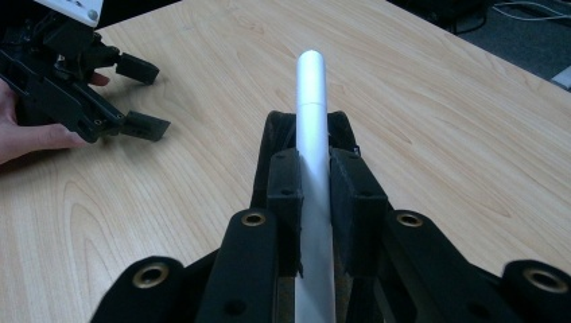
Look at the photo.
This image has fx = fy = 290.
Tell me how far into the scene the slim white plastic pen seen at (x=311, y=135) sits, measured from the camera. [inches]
4.5 inches.

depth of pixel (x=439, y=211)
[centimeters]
24.1 centimeters.

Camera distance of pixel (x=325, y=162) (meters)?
0.111 meters.

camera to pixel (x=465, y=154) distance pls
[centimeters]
27.4 centimeters.

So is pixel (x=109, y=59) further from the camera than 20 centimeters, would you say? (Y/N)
Y.

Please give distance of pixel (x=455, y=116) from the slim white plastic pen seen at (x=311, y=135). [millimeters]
254 millimeters.

